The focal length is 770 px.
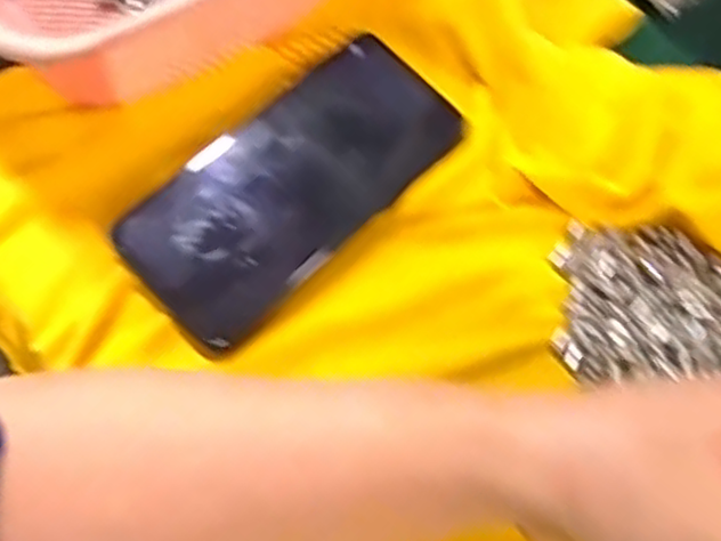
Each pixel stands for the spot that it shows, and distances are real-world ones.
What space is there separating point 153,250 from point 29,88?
0.112 metres

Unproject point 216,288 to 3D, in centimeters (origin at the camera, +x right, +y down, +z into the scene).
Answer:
(-6.3, 0.8, 33.9)

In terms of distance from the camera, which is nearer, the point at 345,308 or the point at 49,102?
the point at 345,308

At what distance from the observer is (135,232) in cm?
34.0

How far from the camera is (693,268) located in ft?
1.166

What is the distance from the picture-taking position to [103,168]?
362 mm

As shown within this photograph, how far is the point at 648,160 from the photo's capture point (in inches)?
14.00

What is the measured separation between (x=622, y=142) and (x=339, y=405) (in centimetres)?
20.1

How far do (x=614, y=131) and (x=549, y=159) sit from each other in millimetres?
32

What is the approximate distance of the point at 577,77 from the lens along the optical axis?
1.211ft

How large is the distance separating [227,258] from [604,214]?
17.5 centimetres

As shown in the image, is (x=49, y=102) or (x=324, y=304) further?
(x=49, y=102)

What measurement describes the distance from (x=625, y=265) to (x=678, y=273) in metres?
0.024

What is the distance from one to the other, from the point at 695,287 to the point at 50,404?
0.272 metres

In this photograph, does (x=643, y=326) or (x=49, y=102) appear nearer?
(x=643, y=326)

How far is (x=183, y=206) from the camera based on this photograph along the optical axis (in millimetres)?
341

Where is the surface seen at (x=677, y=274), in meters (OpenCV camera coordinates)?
(0.144, 0.002, 0.352)

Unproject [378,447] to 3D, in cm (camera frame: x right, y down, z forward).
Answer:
(0.5, 5.4, 23.7)

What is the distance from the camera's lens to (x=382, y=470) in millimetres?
236

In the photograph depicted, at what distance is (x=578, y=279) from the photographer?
0.352m

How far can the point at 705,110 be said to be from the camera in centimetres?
35.8
